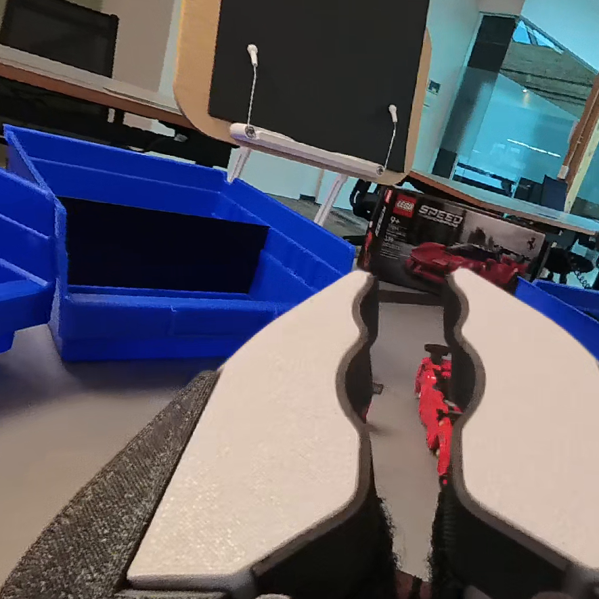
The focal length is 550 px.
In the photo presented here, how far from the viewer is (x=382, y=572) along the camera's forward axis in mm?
245

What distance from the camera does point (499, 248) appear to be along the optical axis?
82.1 centimetres

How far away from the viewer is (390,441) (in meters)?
0.395

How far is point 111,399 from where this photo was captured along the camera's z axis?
36.9cm

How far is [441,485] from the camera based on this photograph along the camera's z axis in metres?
0.356

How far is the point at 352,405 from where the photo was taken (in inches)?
3.76

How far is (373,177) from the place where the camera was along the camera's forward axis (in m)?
0.745

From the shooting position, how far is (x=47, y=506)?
0.276 m

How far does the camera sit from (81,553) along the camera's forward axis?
72 millimetres
